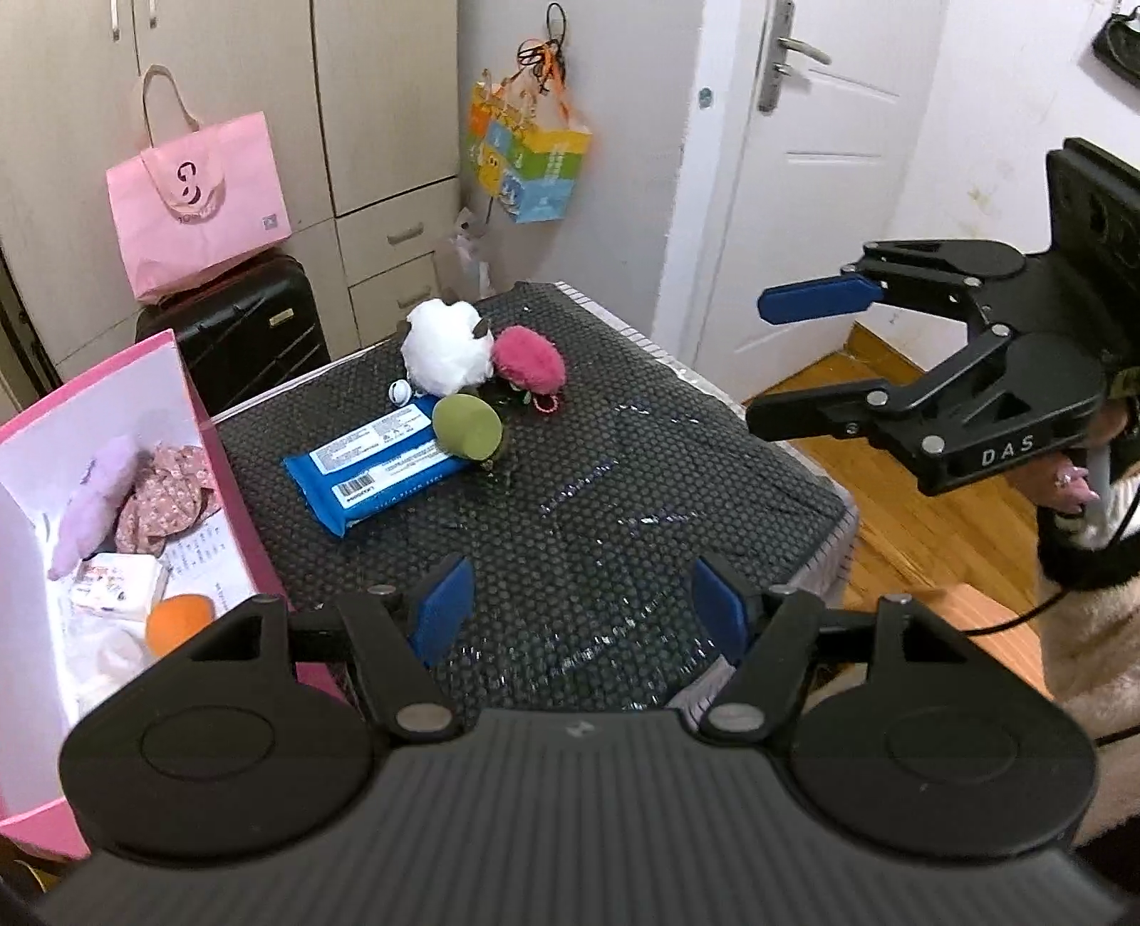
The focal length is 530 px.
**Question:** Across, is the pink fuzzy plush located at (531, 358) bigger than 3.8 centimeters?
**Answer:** yep

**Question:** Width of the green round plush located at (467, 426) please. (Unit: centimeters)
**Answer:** Looks like 4.9 centimeters.

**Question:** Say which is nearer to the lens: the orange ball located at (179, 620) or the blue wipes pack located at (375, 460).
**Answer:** Should be the orange ball.

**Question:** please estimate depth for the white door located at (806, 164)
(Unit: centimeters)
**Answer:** 90.6 centimeters, roughly.

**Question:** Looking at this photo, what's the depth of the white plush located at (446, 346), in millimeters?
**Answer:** It's about 381 millimeters away.

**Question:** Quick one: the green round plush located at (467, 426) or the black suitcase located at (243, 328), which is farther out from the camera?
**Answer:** The black suitcase is further.

